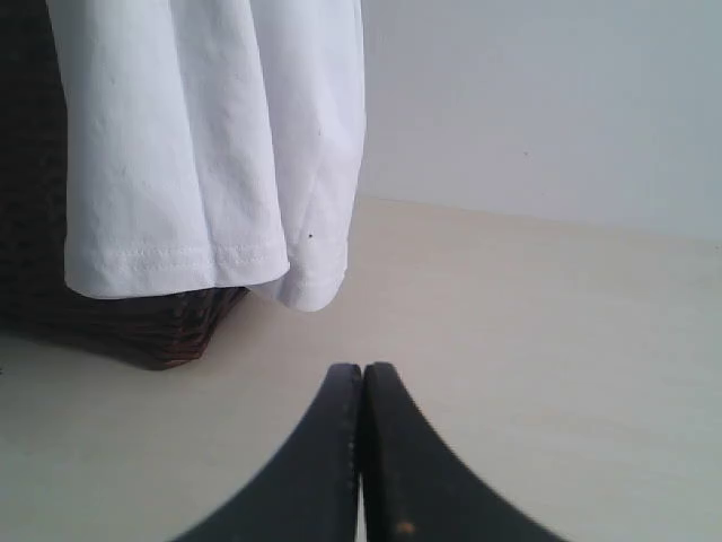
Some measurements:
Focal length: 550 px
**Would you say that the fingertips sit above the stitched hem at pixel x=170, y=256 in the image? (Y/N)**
N

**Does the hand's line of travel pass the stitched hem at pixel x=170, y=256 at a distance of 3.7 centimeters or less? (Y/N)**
N

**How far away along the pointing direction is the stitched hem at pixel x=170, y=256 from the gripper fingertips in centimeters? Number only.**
13

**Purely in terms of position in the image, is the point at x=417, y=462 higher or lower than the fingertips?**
lower

